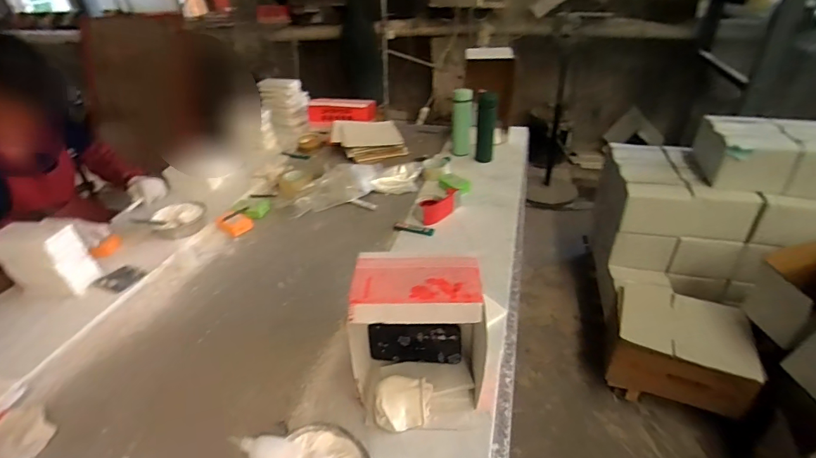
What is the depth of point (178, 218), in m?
1.15
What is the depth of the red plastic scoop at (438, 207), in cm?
117.2
